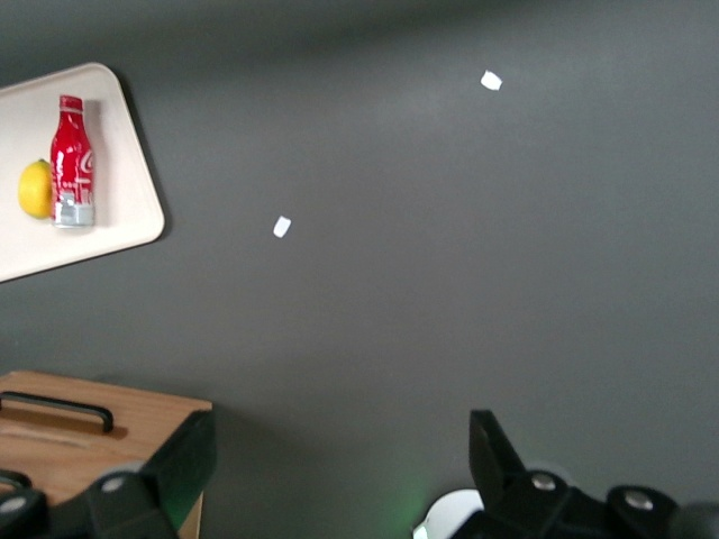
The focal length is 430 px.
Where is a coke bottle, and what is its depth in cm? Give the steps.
Pixel: (72, 160)
Edge pixels: (71, 96), (71, 227)
Size in the image = 227 - 96 = 131 px
Physical size ~ 19.1 cm
Distance = focal length * physical size / size in the image = 430 * 19.1 / 131 = 62.7 cm
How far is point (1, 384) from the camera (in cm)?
66.9
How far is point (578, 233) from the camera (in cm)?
67.3
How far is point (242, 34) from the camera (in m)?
0.630
